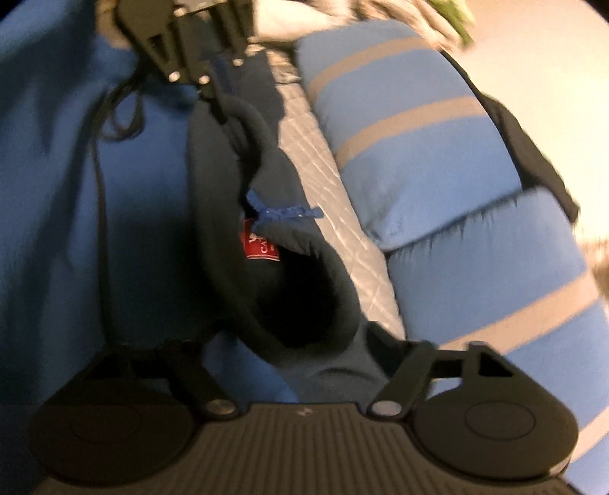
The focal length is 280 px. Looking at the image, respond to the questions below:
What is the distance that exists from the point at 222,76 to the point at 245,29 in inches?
2.07

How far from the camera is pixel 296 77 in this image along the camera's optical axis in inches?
22.34

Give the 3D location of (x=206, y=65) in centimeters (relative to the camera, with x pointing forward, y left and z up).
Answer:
(18.4, 7.9, 15.7)

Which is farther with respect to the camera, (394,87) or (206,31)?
(394,87)

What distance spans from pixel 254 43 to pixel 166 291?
2.147ft

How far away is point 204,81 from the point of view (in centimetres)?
19.1

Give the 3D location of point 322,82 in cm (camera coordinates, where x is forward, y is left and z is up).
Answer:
(52.6, -4.3, 37.5)

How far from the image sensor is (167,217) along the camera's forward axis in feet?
0.608

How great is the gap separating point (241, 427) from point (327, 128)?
1.816ft

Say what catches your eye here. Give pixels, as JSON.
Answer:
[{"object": "blue zipper", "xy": [282, 213]}, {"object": "red label", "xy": [262, 246]}]

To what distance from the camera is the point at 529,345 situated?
24.7 centimetres

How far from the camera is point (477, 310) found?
301 mm

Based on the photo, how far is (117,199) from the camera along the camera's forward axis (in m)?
0.162

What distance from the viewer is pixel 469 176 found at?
1.219ft

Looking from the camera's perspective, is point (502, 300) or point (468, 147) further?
point (468, 147)

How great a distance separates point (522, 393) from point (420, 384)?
3.0cm

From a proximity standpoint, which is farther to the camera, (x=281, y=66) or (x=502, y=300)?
(x=281, y=66)

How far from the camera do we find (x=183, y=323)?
0.160 metres
